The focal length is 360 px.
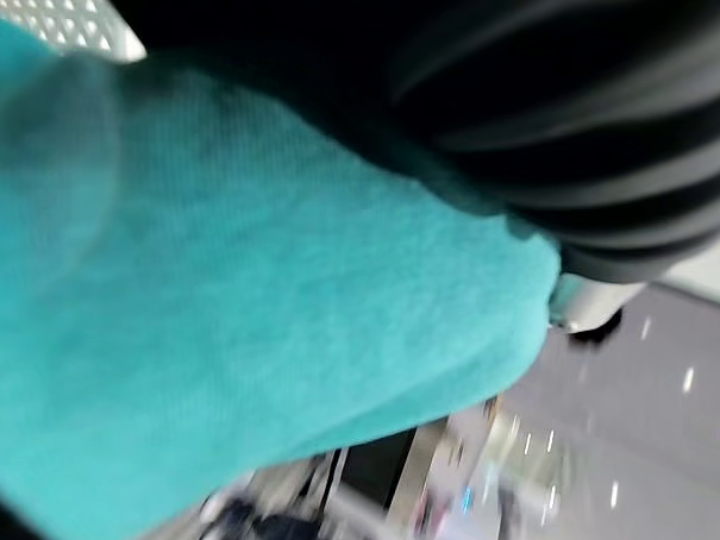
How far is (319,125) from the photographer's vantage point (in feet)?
0.21

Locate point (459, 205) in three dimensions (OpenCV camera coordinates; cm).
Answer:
(2.1, -1.4, 7.5)

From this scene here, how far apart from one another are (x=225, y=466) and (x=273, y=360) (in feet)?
0.09

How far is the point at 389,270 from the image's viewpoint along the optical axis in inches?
2.92

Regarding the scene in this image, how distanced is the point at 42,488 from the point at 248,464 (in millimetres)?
36

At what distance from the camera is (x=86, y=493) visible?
6.9 cm

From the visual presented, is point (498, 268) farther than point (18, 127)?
Yes

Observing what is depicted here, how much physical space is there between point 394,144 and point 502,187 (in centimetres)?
2.3

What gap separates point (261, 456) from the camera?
0.08m

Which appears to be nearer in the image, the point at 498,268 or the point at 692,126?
the point at 692,126

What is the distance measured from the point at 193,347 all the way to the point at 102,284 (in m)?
0.02

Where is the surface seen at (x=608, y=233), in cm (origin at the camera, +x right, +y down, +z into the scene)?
(5.1, -0.7, 7.2)

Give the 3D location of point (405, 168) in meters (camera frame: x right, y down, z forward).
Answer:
(0.009, -0.020, 0.070)

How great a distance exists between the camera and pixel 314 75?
6.3 centimetres

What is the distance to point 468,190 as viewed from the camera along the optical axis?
0.244 feet

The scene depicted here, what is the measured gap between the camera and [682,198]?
0.06m

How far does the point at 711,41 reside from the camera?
0.05 metres

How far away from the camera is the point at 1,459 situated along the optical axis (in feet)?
0.20

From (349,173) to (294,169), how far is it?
0.033 ft

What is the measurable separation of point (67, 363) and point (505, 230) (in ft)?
0.29
